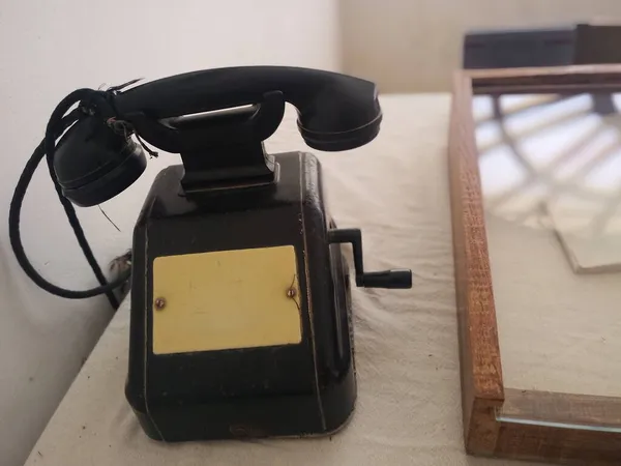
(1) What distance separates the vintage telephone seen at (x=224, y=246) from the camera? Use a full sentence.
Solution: The estimated depth of the vintage telephone seen at (x=224, y=246) from the camera is 66.6 cm.
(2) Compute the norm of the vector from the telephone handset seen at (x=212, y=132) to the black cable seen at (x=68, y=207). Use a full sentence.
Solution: distance from the telephone handset seen at (x=212, y=132) to the black cable seen at (x=68, y=207) is roughly 13.4 cm
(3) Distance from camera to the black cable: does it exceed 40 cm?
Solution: Yep
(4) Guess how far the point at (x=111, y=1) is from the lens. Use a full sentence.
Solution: From the lens, the point at (x=111, y=1) is about 81.8 cm away.
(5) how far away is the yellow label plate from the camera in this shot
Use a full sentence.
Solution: The yellow label plate has a depth from the camera of 65.4 cm.
